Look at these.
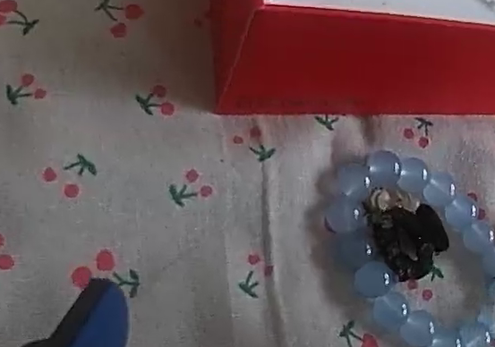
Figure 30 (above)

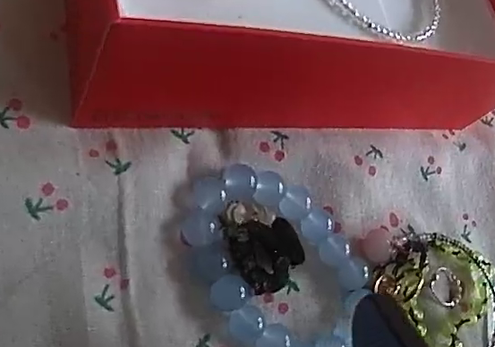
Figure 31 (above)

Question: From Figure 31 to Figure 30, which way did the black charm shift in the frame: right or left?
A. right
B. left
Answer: A. right

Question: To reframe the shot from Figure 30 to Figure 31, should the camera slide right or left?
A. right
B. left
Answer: A. right

